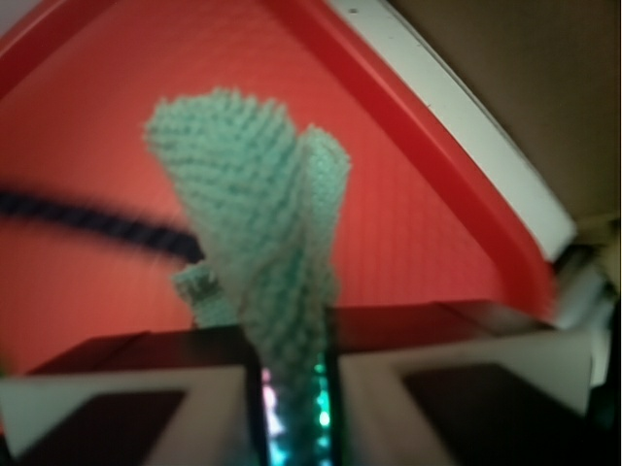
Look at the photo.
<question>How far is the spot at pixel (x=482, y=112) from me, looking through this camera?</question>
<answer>18.4 cm.</answer>
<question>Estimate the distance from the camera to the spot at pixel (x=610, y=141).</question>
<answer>13.9 cm.</answer>
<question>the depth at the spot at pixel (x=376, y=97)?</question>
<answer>16.5 cm.</answer>
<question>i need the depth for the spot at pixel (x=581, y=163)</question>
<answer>16.0 cm.</answer>
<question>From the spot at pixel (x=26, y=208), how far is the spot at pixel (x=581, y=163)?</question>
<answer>28.9 cm.</answer>
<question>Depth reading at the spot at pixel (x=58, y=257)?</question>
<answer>14.9 cm.</answer>
